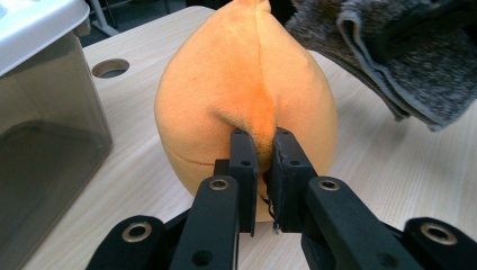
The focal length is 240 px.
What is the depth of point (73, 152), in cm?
19.1
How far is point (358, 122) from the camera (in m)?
0.27
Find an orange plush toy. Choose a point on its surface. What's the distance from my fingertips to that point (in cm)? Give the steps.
Where the fingertips would meet: at (260, 148), depth ≈ 11.2 cm
Orange plush toy: at (248, 84), depth ≈ 10.6 cm
Forward = object depth − fingertip depth = 10.6 − 11.2 = -0.6 cm
Right of the fingertips ≈ -0.6 cm
Down from the fingertips ≈ -2.8 cm
Total distance = √(forward² + right² + down²) = √((-0.6)² + (-0.6)² + (-2.8)²) = 2.9 cm
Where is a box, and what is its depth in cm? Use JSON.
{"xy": [38, 96], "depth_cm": 14.9}
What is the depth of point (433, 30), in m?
0.16
